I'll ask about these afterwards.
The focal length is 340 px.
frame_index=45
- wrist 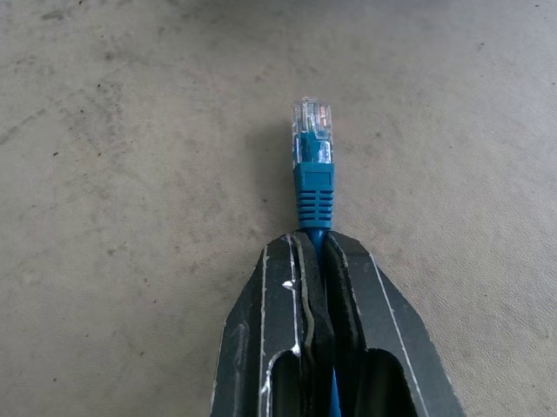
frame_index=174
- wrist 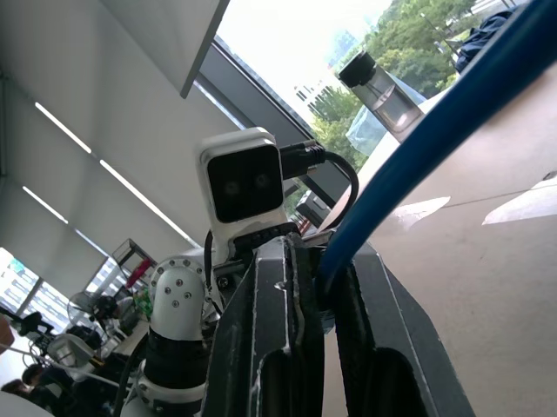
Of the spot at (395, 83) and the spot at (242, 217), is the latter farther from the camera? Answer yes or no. no
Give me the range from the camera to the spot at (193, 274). 27.7 centimetres
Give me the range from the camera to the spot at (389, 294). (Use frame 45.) 6.8 centimetres
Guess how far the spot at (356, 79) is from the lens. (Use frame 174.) 65.0 centimetres
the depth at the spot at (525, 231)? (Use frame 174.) 28.4 centimetres
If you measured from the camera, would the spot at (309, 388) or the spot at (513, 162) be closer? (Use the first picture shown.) the spot at (309, 388)
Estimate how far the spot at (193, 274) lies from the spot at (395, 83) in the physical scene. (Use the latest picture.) 55.8 centimetres
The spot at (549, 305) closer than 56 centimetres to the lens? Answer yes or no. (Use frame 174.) yes
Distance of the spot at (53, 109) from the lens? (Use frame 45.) 11.9 centimetres
